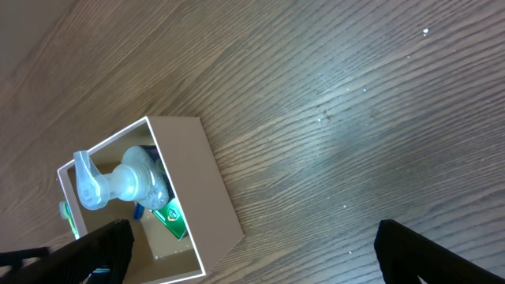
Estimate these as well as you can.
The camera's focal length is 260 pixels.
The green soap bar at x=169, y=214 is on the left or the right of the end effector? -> Left.
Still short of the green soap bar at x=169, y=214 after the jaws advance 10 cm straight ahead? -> Yes.
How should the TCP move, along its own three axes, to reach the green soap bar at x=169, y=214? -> 12.0 cm to the left / 18.2 cm down / 22.4 cm forward.
